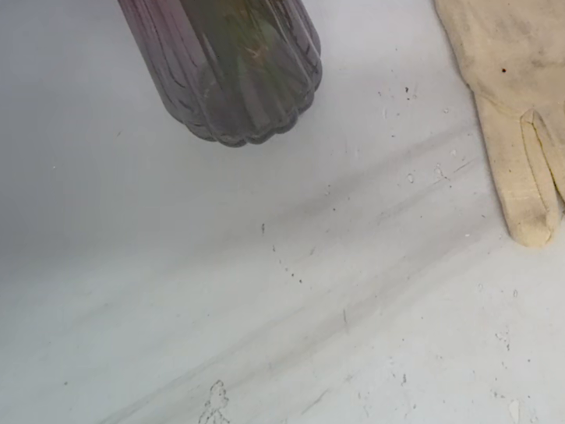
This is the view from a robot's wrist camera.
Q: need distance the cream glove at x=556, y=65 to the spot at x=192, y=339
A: 28.5 cm
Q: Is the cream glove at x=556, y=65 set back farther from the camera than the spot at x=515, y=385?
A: Yes
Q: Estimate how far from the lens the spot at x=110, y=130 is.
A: 38.3 cm
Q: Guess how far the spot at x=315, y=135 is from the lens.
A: 35.4 cm
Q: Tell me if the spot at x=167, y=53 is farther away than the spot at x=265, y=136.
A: No
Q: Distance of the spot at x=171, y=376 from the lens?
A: 32.6 cm
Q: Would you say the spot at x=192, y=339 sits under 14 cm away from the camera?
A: No
